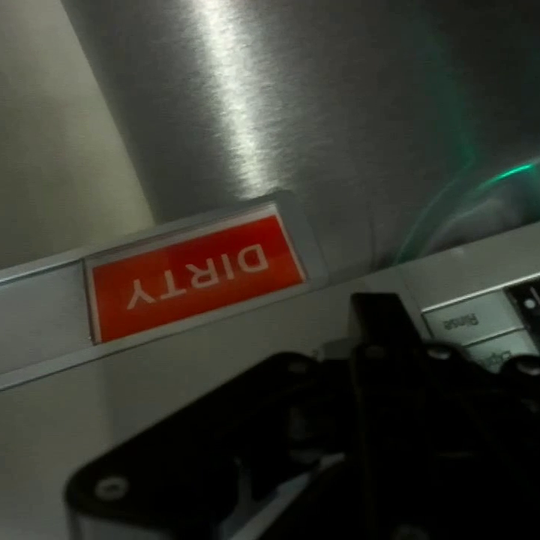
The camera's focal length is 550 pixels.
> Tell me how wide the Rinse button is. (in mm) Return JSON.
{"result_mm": 14}
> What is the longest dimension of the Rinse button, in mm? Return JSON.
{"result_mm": 28}
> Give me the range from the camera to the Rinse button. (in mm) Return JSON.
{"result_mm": 179}
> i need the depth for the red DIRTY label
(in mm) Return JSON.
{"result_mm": 205}
